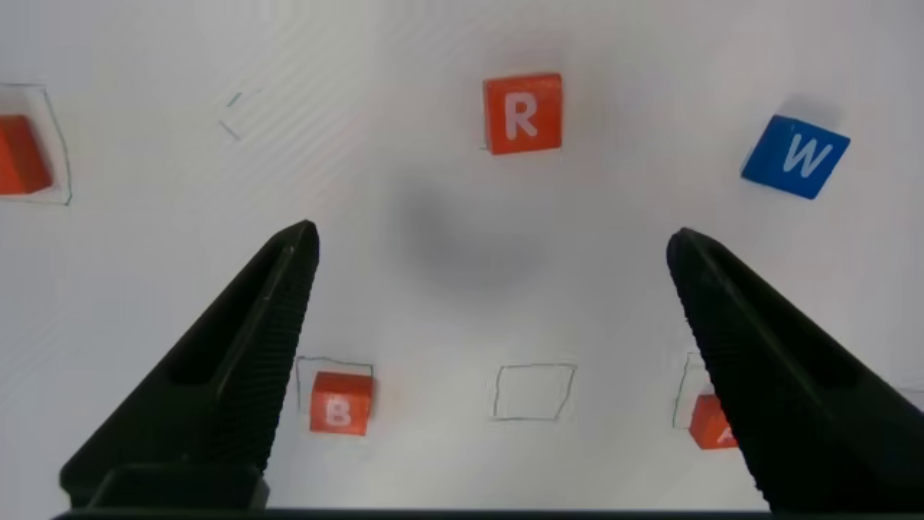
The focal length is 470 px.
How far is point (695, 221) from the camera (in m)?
0.227
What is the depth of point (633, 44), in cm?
19.2
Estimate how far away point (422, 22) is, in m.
0.183
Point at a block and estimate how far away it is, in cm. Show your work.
Pixel: (797, 153)
Opposite edges: (757, 143), (832, 171)
Apparent span = √((832 − 757)² + (171 − 143)²) = 80 px
Physical span ≈ 3.4 cm
Depth = focal length × physical span ÷ apparent span = 470 × 3.4 ÷ 80 = 20.0 cm
